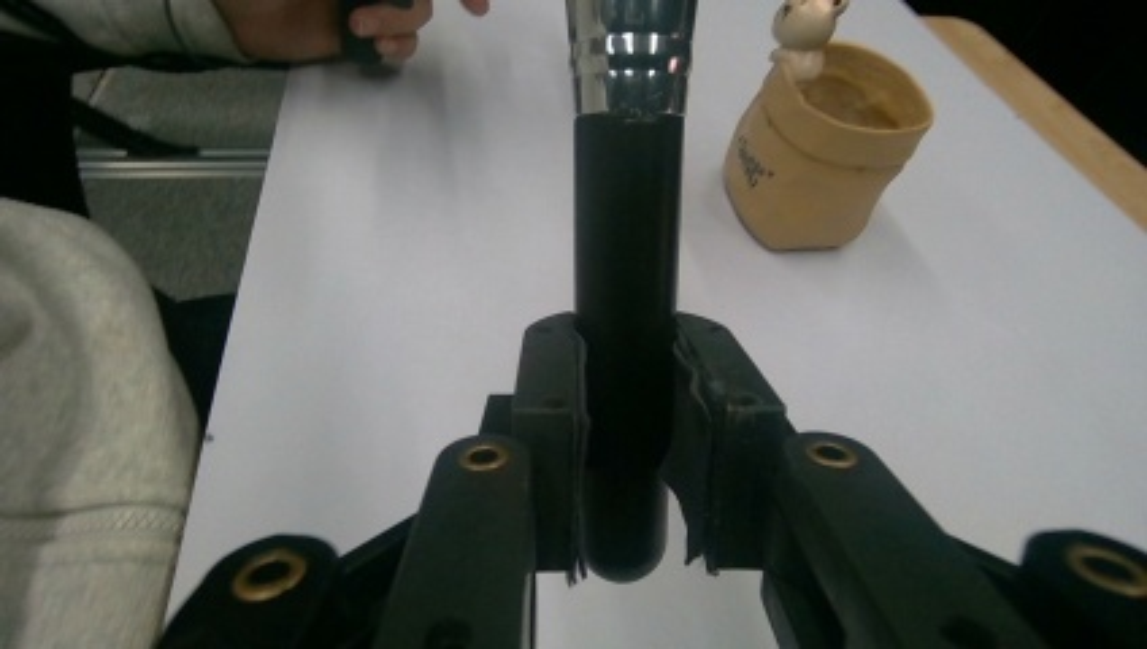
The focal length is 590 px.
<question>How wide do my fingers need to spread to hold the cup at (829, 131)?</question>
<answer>7.4cm.</answer>
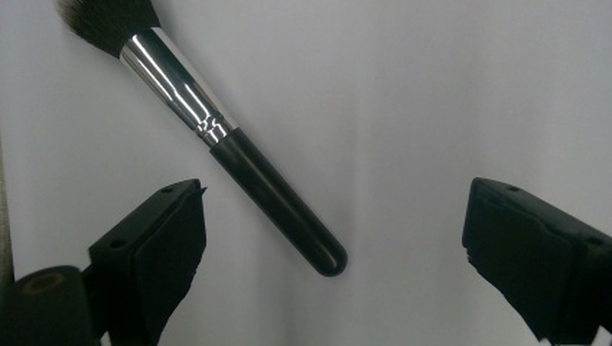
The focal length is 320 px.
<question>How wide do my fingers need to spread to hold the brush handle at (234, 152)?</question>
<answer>1.5cm.</answer>
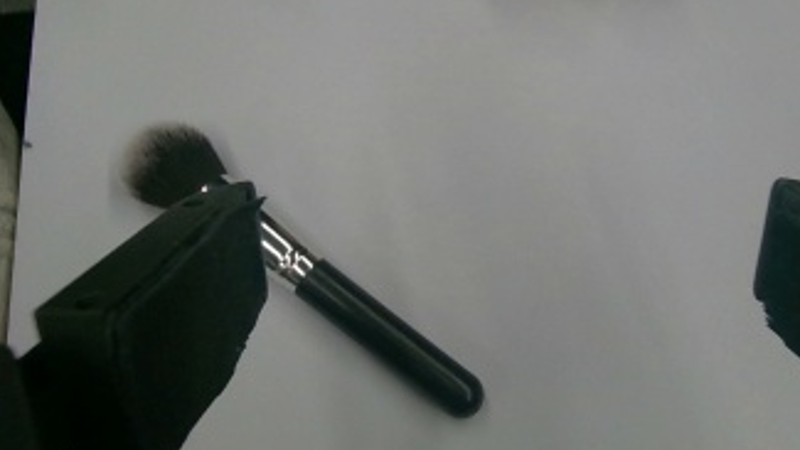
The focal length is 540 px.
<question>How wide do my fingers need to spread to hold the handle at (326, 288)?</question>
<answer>1.4cm.</answer>
